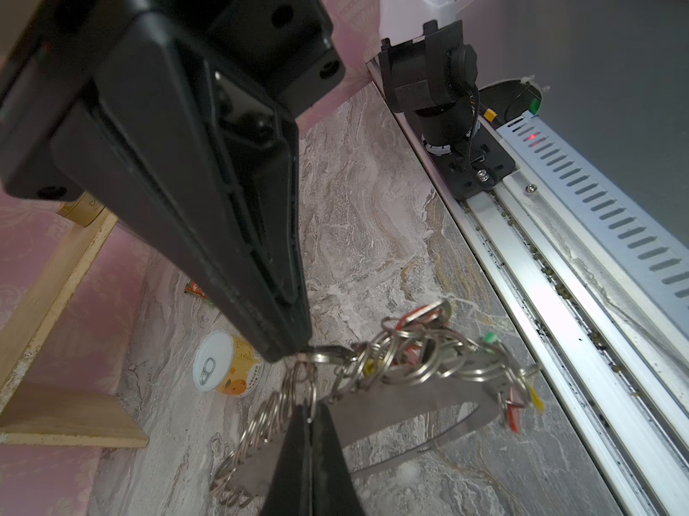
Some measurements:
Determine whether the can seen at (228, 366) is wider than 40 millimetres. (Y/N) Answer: Y
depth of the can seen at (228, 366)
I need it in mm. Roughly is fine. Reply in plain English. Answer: It's 370 millimetres away.
